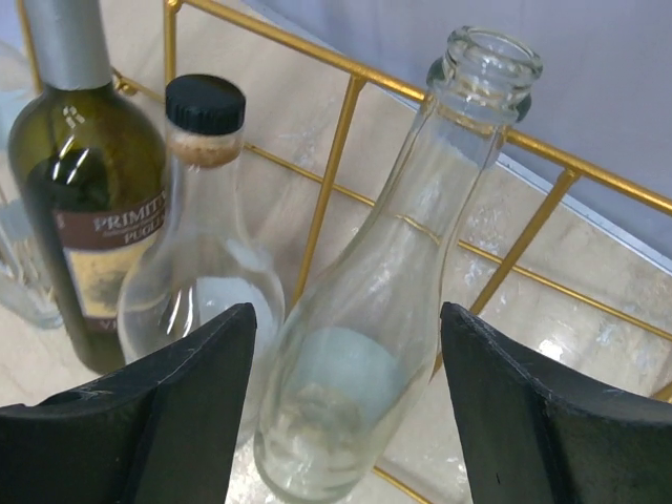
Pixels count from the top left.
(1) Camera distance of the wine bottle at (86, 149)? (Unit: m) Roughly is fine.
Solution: Looks like 0.21 metres.
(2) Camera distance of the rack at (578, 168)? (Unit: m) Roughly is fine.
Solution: Looks like 0.16 metres.
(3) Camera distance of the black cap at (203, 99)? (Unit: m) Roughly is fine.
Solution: Looks like 0.16 metres.
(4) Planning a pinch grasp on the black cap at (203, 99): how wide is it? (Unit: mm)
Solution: I'd put it at 27 millimetres.
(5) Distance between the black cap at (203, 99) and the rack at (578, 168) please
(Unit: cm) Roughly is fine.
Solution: About 13 centimetres, straight-line.
